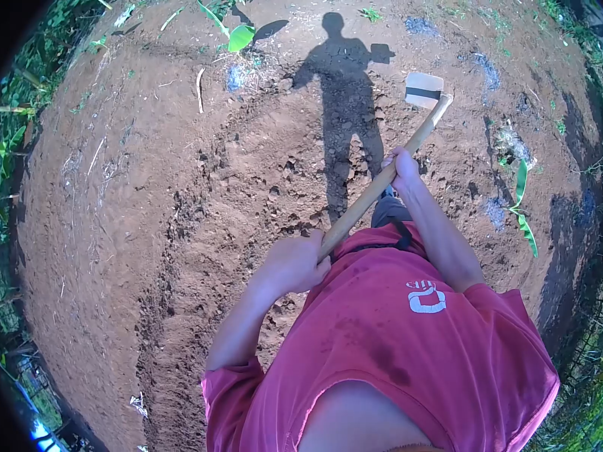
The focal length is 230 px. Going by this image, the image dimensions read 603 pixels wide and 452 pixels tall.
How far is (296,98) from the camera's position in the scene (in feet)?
4.38

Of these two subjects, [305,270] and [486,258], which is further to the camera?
[486,258]

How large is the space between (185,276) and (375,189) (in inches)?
55.30

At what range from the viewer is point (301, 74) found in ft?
4.15

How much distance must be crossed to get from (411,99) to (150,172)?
1.70 m

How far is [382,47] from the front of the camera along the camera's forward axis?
125.4cm

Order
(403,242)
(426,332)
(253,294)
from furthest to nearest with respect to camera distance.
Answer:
1. (403,242)
2. (253,294)
3. (426,332)

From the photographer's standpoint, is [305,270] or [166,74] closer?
[305,270]

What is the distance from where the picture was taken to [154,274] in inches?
62.34

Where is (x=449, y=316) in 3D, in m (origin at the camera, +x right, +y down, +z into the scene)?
(0.154, 0.096, 0.195)

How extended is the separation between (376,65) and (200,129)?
4.446 ft

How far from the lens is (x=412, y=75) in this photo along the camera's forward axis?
725mm

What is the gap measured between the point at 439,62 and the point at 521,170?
3.252 ft

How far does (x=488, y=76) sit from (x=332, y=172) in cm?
153.6

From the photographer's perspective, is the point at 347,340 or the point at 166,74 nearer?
the point at 347,340

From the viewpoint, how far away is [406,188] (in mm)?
460

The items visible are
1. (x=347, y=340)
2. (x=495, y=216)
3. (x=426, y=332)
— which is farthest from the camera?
(x=495, y=216)

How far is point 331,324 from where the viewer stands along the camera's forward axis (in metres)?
0.25

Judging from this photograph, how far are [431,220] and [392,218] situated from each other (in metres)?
0.22

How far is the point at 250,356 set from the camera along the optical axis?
0.34m

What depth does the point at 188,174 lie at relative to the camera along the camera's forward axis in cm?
153.0

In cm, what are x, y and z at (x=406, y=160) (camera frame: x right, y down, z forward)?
(23.0, -14.7, 46.3)

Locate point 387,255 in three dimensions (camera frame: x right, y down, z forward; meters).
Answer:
(0.156, 0.053, 0.399)
